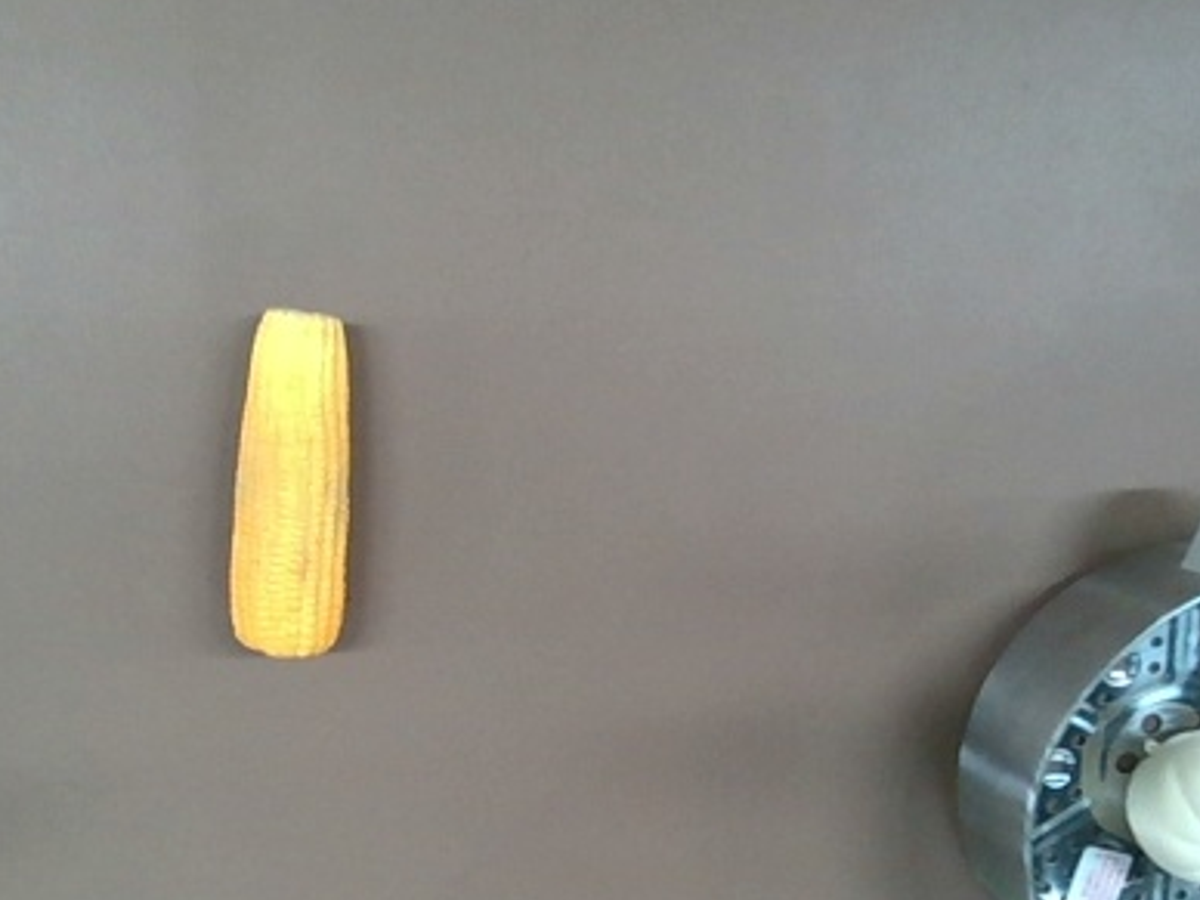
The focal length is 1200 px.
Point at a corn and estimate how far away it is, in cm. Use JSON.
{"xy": [289, 499], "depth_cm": 51.8}
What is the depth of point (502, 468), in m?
0.565
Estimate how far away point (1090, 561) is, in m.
0.597
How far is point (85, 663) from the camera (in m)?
0.570
